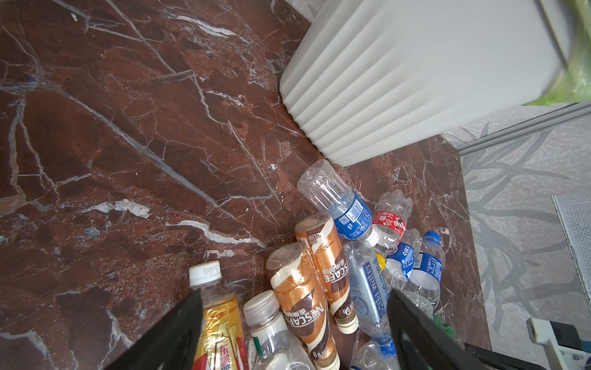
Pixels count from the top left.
Prompt: How far are point (441, 355) and the brown-gold bottle at (304, 298) from each other, in mm?
Response: 200 mm.

Prompt: If I'm looking through this camera, how far away is point (447, 119), in mm?
Response: 233 mm.

